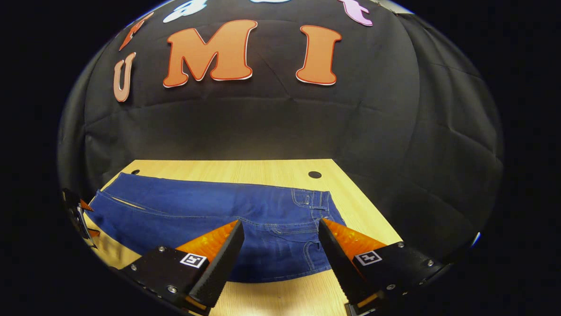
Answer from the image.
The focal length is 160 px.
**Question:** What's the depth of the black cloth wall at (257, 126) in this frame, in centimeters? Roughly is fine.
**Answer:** 49cm

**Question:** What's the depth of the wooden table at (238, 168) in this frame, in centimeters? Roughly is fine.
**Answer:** 54cm

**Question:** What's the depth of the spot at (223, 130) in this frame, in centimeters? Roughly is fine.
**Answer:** 49cm

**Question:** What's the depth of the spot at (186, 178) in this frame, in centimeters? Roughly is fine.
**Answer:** 45cm

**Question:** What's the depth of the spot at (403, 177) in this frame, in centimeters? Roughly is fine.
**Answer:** 52cm

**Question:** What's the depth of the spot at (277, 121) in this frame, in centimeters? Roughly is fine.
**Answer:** 49cm

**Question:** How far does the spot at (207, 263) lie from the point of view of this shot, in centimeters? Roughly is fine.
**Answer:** 6cm

